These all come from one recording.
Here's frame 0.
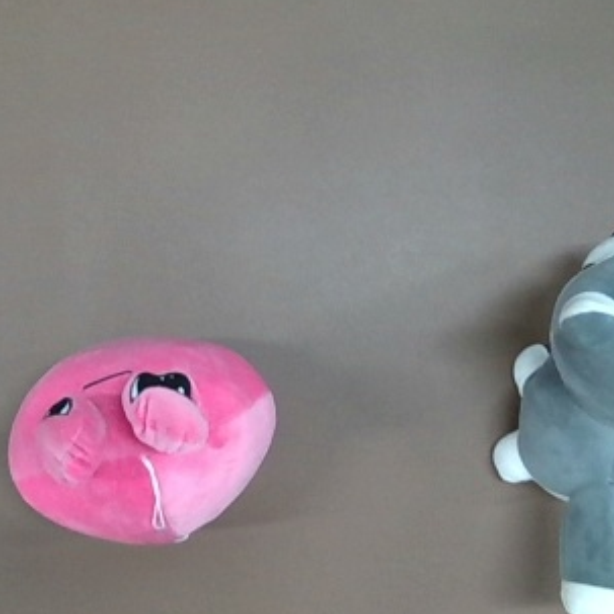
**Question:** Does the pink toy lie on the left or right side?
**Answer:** Left.

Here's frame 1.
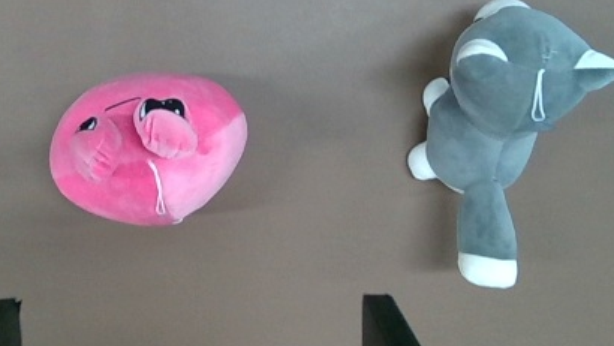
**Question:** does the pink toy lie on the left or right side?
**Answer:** Left.

